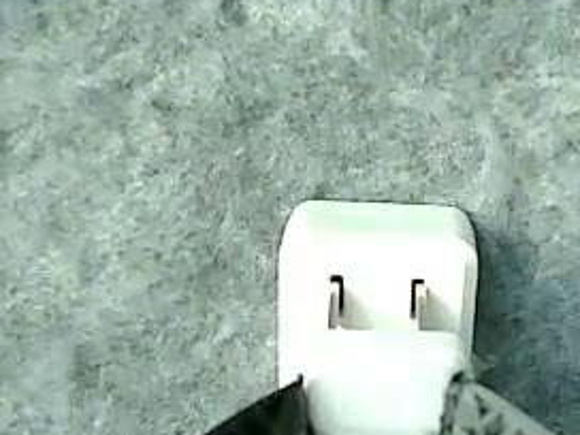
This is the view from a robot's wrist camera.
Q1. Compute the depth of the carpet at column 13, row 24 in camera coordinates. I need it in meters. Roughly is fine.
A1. 0.15m

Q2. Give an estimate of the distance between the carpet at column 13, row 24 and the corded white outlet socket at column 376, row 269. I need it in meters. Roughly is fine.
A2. 0.07m

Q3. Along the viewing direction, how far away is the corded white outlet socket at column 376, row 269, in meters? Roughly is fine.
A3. 0.14m

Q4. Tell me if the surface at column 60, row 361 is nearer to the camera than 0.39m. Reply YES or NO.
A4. YES

